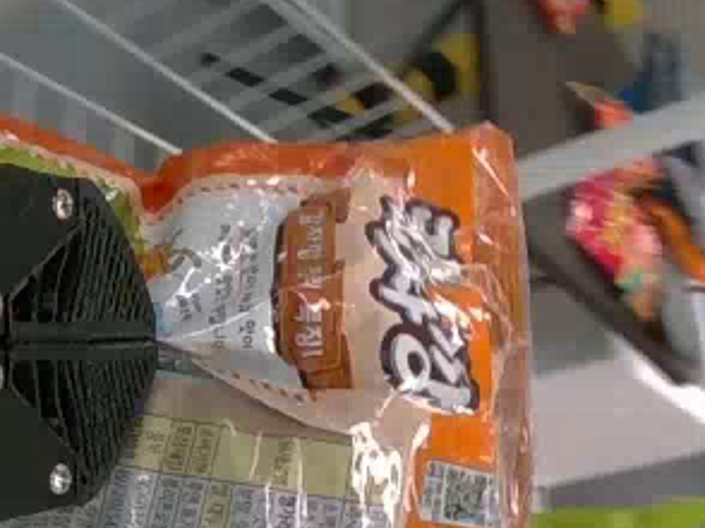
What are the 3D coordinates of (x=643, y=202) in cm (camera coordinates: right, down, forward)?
(48.6, -10.3, 154.8)

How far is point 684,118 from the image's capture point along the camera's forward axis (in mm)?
457

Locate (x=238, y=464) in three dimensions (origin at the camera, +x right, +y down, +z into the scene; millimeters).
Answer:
(-22, 40, 189)

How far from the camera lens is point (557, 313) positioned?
6.049 ft

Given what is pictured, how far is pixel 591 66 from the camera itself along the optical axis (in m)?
1.681

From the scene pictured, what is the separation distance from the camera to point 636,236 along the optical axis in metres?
1.493

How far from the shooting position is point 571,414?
6.621ft

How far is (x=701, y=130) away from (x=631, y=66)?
1.504 m

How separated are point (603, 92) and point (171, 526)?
5.208 feet

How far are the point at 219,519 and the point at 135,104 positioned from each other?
177.2 cm

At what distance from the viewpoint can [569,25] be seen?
1640 millimetres

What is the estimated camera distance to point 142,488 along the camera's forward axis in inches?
7.47

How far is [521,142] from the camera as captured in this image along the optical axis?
134.2cm

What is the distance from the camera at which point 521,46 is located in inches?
57.64

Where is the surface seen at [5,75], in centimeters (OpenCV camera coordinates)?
(-55.7, -30.3, 163.9)
